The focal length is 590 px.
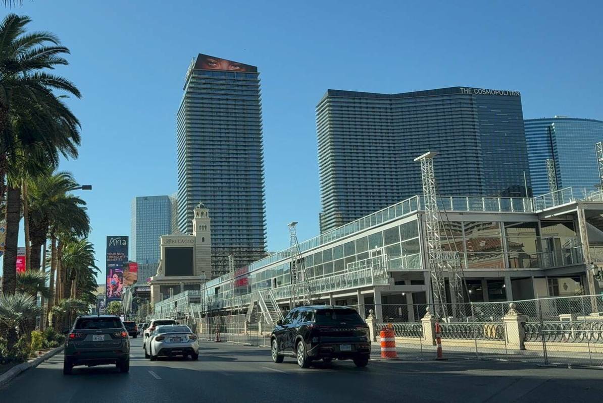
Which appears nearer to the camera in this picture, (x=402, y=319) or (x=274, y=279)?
(x=402, y=319)

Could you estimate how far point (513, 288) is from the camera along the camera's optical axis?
44.9 m

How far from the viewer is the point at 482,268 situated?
4106 cm

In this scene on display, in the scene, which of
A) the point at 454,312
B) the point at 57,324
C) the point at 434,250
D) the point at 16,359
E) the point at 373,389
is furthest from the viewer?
the point at 57,324

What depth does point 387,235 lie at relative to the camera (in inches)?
1688

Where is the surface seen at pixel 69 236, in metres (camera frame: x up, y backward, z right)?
(-3.15, -53.62, -20.95)

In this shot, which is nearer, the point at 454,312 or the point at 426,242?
the point at 454,312

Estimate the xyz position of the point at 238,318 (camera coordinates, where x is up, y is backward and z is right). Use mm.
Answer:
(-9452, -48125, -5135)

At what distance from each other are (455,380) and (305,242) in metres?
42.5

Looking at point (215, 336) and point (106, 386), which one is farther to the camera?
point (215, 336)

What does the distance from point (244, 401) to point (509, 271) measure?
3459 cm

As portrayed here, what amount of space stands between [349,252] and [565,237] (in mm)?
16080

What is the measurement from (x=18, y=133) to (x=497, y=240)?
31.2m

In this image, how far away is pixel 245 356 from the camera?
24812mm

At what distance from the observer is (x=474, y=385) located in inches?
494

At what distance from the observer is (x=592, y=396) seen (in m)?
10.6

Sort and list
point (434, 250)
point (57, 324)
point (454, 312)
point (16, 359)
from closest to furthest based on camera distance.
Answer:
point (16, 359) → point (454, 312) → point (434, 250) → point (57, 324)

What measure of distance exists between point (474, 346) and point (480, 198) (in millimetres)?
19823

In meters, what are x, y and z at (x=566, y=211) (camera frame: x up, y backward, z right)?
(-0.69, -40.56, 18.12)

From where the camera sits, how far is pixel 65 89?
86.8 ft

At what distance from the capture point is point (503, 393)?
1117 cm

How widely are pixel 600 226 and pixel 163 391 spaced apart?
38865 mm

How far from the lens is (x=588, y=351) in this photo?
62.4 feet
